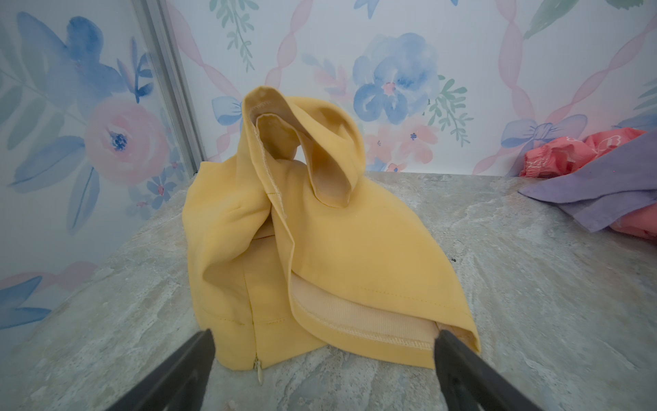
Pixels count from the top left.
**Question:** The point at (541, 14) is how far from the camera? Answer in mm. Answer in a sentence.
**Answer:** It's roughly 354 mm from the lens.

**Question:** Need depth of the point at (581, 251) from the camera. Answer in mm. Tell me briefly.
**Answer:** Estimated at 293 mm.

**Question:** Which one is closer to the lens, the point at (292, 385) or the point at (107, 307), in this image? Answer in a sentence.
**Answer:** It's the point at (292, 385).

